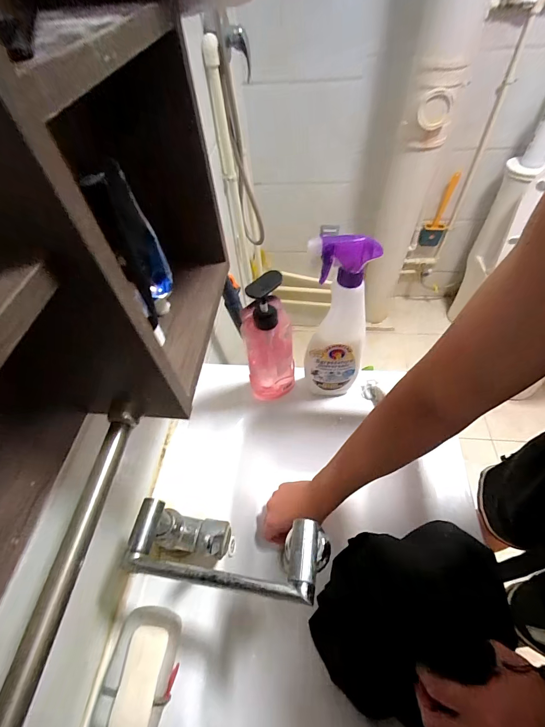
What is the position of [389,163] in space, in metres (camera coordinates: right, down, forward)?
(0.453, -0.775, 1.270)

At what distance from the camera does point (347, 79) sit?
99.0 centimetres

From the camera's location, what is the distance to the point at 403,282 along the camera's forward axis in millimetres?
1789

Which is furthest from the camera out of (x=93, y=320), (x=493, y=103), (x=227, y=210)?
(x=493, y=103)

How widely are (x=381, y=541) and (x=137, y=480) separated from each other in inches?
14.65

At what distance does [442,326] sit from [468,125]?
0.944 metres

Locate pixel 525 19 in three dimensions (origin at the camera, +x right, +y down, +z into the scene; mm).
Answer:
(762, -1033, 984)

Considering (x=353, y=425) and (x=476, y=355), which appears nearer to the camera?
(x=476, y=355)

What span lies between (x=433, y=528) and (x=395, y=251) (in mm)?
1476

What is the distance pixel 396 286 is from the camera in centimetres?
181.6

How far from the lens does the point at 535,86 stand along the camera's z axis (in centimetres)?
111.2

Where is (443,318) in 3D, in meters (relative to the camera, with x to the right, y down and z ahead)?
(0.962, -0.251, 1.841)

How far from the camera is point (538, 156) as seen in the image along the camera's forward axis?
1174 millimetres

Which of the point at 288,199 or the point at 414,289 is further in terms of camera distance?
the point at 414,289

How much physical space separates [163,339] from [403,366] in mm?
1365

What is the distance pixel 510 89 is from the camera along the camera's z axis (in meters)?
1.123

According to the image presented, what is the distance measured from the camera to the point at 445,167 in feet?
4.364

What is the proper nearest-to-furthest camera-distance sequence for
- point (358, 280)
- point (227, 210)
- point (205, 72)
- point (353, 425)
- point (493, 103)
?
point (358, 280), point (353, 425), point (205, 72), point (227, 210), point (493, 103)

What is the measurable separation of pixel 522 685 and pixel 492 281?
383 mm

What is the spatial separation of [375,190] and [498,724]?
5.061 ft

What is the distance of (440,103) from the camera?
0.969 metres

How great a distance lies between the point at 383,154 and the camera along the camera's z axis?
1229 millimetres
